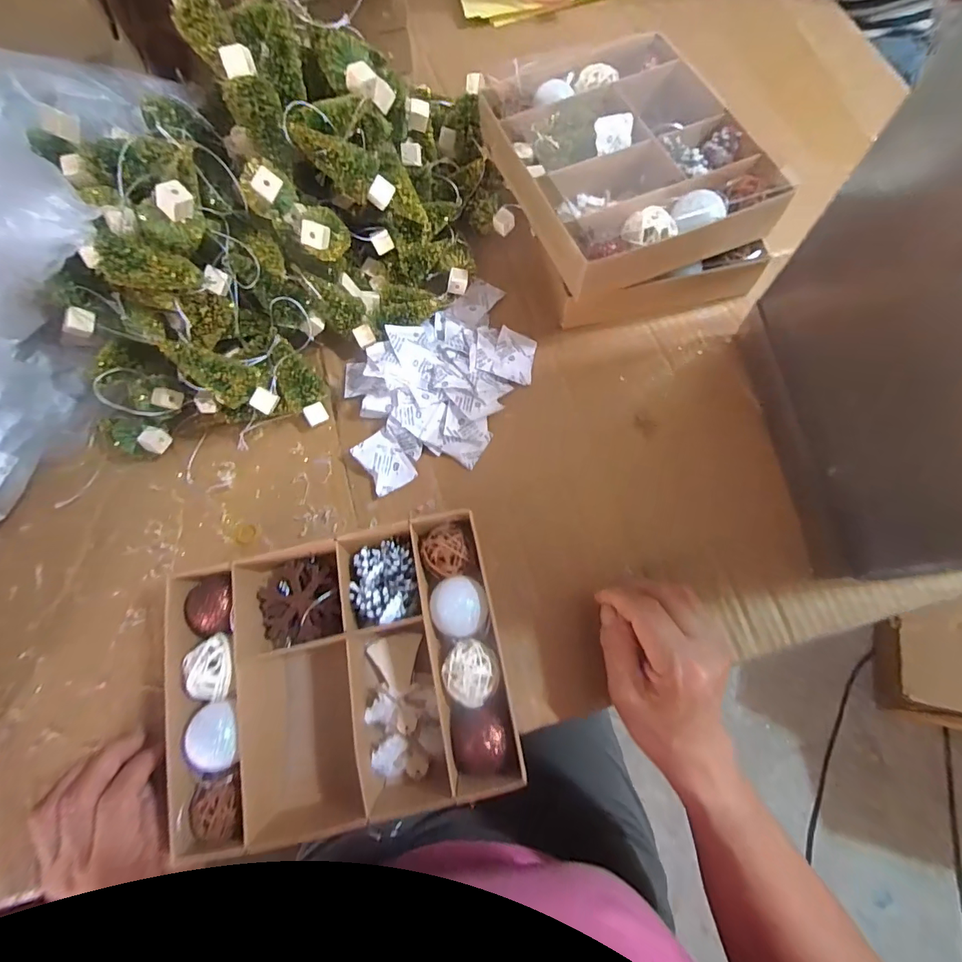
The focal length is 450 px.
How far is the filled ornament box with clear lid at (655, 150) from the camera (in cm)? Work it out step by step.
Edges: (570, 55), (691, 267)
Physical size: about 19.6 cm
Apparent size = sqrt((691 - 570)^2 + (267 - 55)^2) = 244 px
Depth = focal length * physical size / apparent size = 450 * 19.6 / 244 = 36.1 cm
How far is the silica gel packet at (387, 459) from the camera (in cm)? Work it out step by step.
Edges: (369, 436), (401, 488)
Physical size: about 4.8 cm
Apparent size = sqrt((401 - 369)^2 + (488 - 436)^2) = 61 px
Depth = focal length * physical size / apparent size = 450 * 4.8 / 61 = 35.4 cm
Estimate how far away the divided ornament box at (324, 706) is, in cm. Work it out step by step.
Edges: (165, 792), (515, 712)
Physical size: about 23.8 cm
Apparent size = sqrt((515 - 165)^2 + (792 - 712)^2) = 359 px
Depth = focal length * physical size / apparent size = 450 * 23.8 / 359 = 29.8 cm
